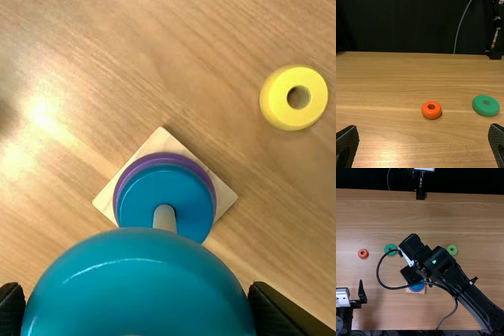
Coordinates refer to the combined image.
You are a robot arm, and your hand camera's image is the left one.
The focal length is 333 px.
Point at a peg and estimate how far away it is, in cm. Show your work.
Position in the image: (165, 217)
Endpoints: (153, 219), (175, 219)
Size in pixels = 175 - 153 = 22 px
Physical size: about 1.3 cm
Distance from the camera = focal length * physical size / size in pixels = 333 * 1.3 / 22 = 19.7 cm
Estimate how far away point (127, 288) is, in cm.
7.8
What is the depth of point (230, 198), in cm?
26.0
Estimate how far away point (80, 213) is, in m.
0.29
